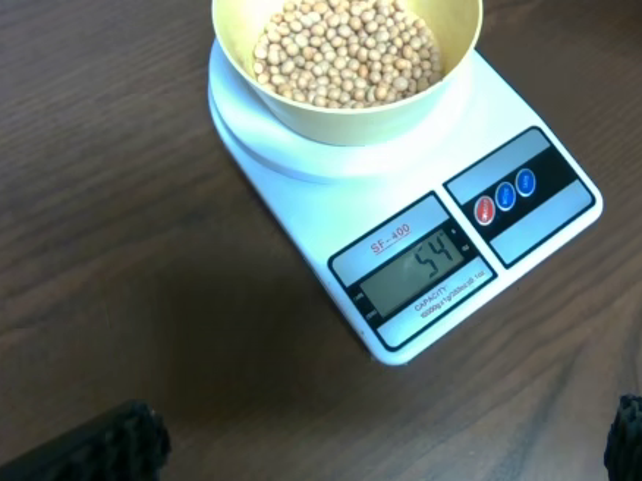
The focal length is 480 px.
1. How far off are the gripper fingertips from the scale seen at [424, 217]?
Approx. 6.3 inches.
2. Which way should I jog the tool to line it up with the display seen at [421, 266], left or right?
Right.
3. What is the depth value of the display seen at [421, 266]?
Approx. 9.4 inches.
4. How far above or below the gripper's pointing line does the bowl seen at [346, 126] sit in the in-hand camera?
Up: 1.3 inches.
